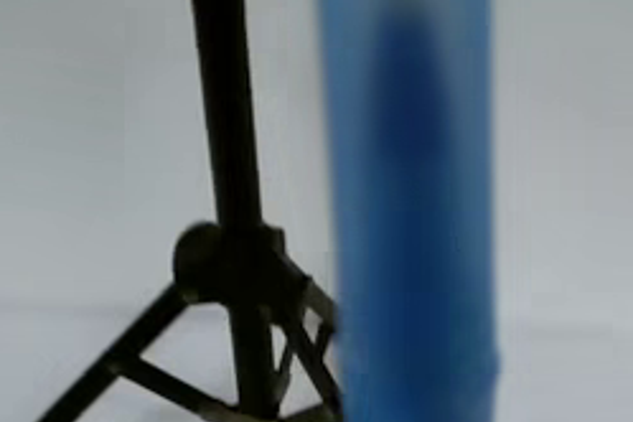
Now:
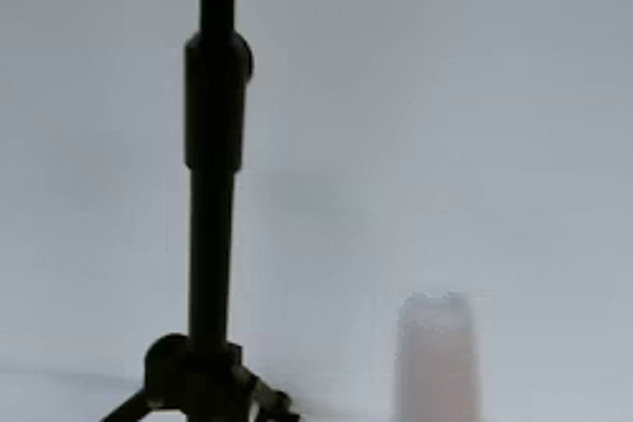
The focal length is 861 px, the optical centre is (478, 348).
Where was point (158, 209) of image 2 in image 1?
[181, 105]
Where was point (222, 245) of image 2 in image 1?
[239, 90]
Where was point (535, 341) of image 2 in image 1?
[615, 223]
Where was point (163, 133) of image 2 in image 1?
[176, 12]
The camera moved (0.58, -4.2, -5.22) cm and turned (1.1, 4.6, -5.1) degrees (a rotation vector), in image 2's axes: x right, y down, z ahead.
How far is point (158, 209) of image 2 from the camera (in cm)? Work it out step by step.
In image 1: (181, 105)
Lens distortion: small
With the camera's turn undone = (181, 105) rotated by (-1.1, -4.6, 5.1) degrees = (126, 86)
Shift in y = 86 - 209 = -123 px
Pixels from centre = 86 - 348 = -262 px
Depth = (focal length * move down - pixels from centre * move ahead) / shift = (861 * (-4.2) - (-262) * (-5.22)) / (-123) = (-3616.2 - 1367.64) / (-123) = -4983.84 / (-123) = 40.5 cm
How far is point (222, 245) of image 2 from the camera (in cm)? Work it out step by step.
In image 1: (239, 90)
Lens distortion: small
With the camera's turn undone = (239, 90) rotated by (-1.1, -4.6, 5.1) degrees = (188, 78)
Shift in y = 78 - 245 = -167 px
Pixels from centre = 78 - 348 = -270 px
Depth = (focal length * move down - pixels from centre * move ahead) / shift = (861 * (-4.2) - (-270) * (-5.22)) / (-167) = (-3616.2 - 1409.4) / (-167) = -5025.6 / (-167) = 30.1 cm
